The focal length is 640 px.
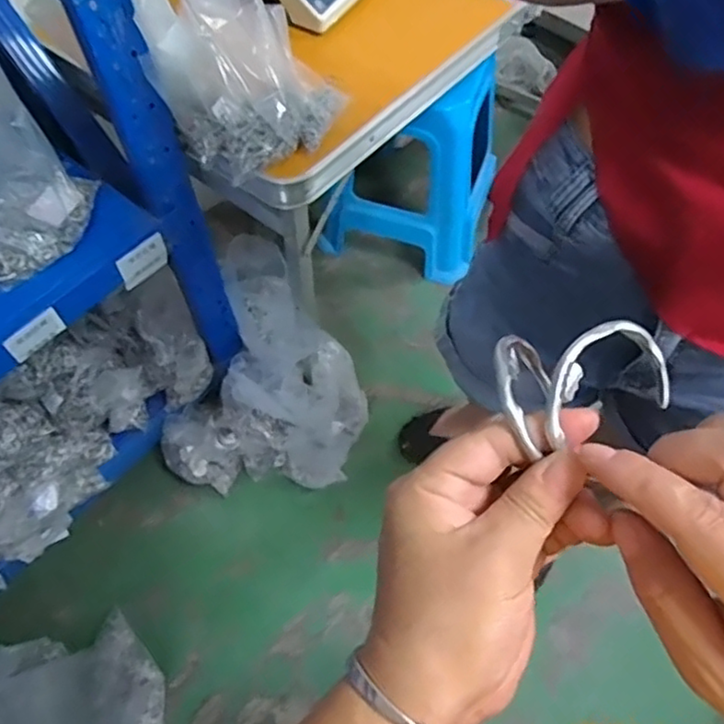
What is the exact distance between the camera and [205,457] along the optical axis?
4.247ft

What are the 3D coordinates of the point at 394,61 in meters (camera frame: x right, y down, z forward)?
(0.055, -0.511, 1.065)

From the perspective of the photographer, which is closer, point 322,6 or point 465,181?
point 322,6

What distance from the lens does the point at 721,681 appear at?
0.208 metres

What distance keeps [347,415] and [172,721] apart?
2.065 ft

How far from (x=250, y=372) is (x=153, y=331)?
19.6 centimetres

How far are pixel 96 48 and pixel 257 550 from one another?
93.7 cm

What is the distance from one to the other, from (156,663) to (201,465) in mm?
365

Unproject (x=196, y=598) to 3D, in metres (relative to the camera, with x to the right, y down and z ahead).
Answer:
(-0.320, 0.456, 1.254)

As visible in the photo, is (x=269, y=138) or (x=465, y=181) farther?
(x=465, y=181)

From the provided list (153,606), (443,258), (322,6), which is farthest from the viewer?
(443,258)

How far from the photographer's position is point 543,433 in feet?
0.806

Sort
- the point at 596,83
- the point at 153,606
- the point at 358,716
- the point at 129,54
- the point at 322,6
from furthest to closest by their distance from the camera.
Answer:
the point at 153,606, the point at 322,6, the point at 129,54, the point at 596,83, the point at 358,716

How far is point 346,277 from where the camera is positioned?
1.513 m

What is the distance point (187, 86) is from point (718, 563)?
0.796 meters

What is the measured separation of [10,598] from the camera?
1.195 meters

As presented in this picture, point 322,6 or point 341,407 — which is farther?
point 341,407

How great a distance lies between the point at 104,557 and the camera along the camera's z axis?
128.1 cm

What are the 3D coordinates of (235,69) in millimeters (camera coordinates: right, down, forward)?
(-161, -374, 803)

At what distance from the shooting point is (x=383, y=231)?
1546 millimetres

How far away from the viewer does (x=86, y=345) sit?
120.0cm

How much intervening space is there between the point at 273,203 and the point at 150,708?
91.5 centimetres

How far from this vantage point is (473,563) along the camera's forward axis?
0.222 meters
